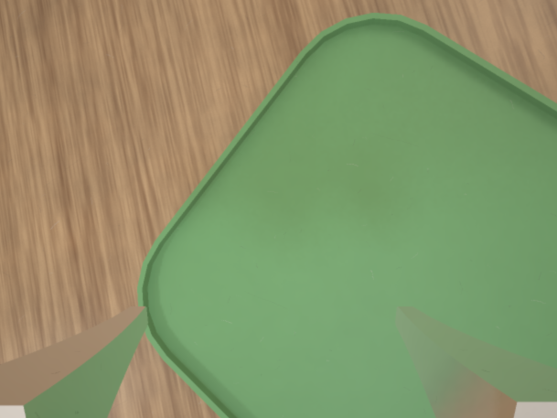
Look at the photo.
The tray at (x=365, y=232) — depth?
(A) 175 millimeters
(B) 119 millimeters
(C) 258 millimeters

C

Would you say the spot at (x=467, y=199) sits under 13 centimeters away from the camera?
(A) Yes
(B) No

B

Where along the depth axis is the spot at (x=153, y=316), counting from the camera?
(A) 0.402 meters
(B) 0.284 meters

B

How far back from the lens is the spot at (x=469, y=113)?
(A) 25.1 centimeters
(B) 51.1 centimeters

A

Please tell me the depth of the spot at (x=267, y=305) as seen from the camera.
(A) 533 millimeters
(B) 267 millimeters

B

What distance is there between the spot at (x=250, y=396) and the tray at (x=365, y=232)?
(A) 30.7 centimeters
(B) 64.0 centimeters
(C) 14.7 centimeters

C

